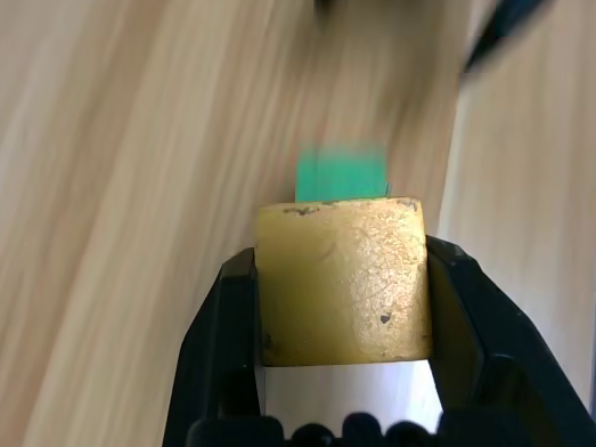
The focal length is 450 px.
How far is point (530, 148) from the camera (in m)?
0.28
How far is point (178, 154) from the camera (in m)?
0.31
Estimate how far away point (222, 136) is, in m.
0.31
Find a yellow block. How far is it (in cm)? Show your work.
Location: (341, 265)
Edges: (337, 202), (347, 363)
Size in pixels = sqrt((347 - 337)^2 + (363 - 202)^2) = 161 px
Actual size: about 4.0 cm
Depth = focal length * actual size / size in pixels = 450 * 4.0 / 161 = 11.2 cm
